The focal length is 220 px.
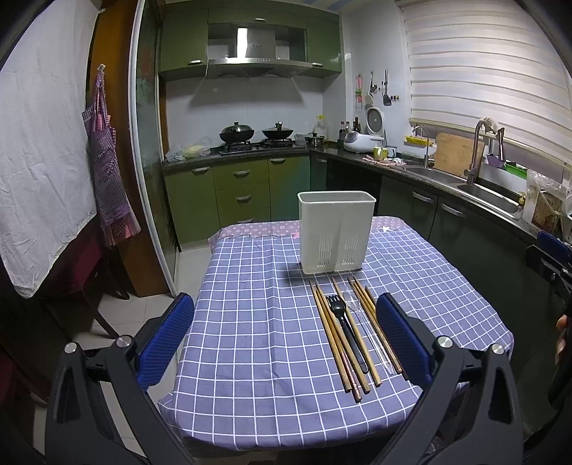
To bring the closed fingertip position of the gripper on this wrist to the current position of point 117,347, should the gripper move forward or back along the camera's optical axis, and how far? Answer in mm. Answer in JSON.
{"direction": "back", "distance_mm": 73}

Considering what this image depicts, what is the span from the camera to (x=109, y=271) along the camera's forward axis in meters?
1.143

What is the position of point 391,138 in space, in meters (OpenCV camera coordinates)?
(0.925, -0.824, 1.593)

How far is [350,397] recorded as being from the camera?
21.7 centimetres

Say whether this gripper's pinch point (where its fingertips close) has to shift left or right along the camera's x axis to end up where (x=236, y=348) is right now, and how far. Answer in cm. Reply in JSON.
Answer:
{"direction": "left", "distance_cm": 7.1}

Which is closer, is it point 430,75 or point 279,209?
point 430,75

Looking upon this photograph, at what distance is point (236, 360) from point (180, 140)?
2.200 metres

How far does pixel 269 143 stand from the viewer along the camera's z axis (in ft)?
6.572

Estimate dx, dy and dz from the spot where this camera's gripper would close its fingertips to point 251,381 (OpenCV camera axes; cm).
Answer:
(-4.3, 16.2, 11.4)

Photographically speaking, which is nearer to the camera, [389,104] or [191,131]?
[389,104]

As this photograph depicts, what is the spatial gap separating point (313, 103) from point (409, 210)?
186.0cm

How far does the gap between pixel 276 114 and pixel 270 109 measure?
0.281 feet

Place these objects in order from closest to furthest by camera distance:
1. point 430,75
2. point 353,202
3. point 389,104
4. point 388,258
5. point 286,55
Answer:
point 353,202 < point 388,258 < point 430,75 < point 389,104 < point 286,55

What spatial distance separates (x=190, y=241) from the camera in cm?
189.1

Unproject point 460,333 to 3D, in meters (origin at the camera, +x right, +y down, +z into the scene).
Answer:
(0.314, 0.176, 0.267)

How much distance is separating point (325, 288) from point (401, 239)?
0.317 m

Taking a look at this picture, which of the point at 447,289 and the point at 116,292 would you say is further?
the point at 116,292

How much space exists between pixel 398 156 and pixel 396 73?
760 millimetres

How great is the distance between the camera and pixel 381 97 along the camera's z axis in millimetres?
1545

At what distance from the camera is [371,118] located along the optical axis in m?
1.657

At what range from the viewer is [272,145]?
194.9cm

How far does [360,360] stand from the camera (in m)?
0.266

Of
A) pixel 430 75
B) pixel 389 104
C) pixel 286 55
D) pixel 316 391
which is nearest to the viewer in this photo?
pixel 316 391

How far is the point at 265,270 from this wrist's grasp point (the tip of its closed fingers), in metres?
0.347

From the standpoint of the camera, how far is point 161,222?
1401 millimetres

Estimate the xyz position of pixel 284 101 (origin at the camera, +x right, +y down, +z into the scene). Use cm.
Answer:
(0.4, -145.2, 209.9)

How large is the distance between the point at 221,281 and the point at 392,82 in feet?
6.524
